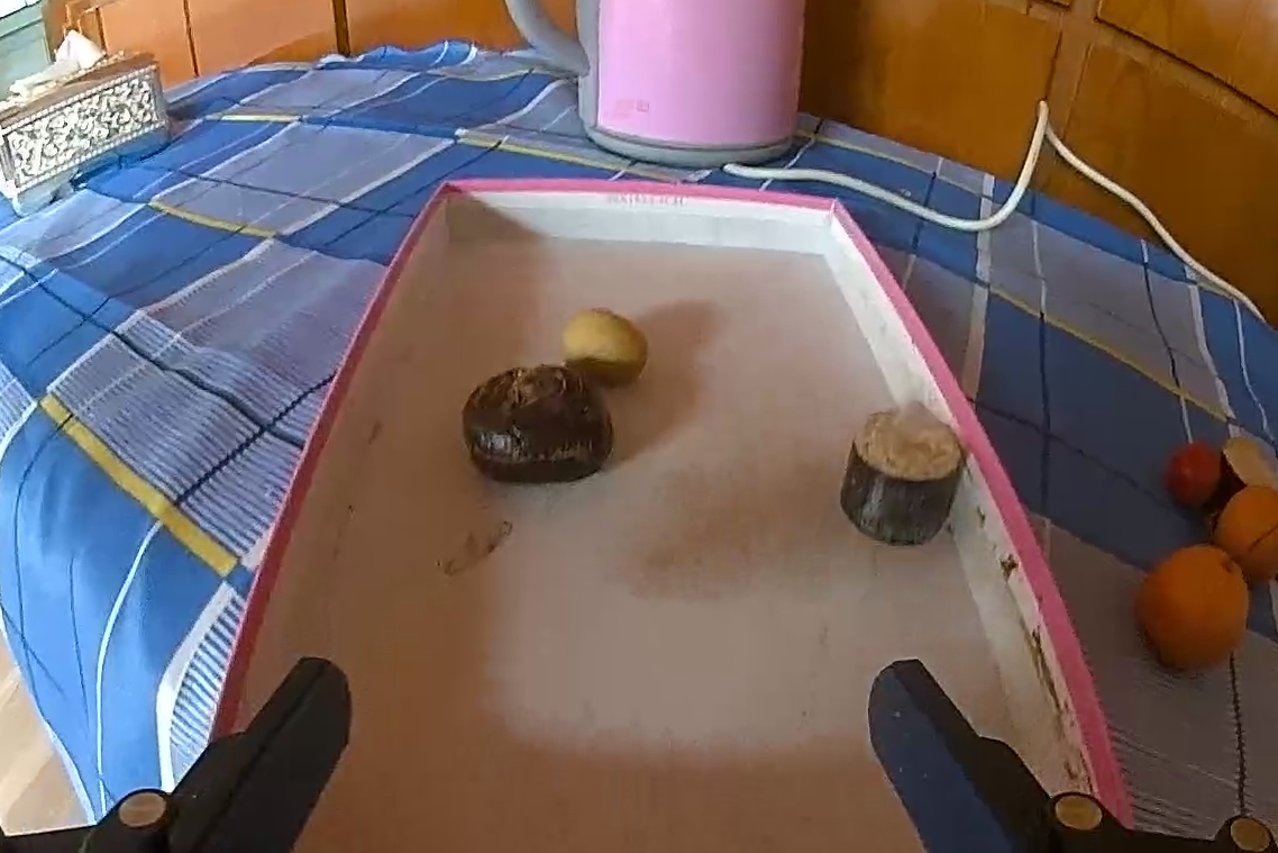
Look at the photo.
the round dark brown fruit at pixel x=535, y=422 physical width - 1.7 in
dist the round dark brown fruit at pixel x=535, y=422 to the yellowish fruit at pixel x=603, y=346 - 1.9 in
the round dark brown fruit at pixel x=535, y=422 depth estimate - 7.5 in
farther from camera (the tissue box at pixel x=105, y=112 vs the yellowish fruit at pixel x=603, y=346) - The tissue box
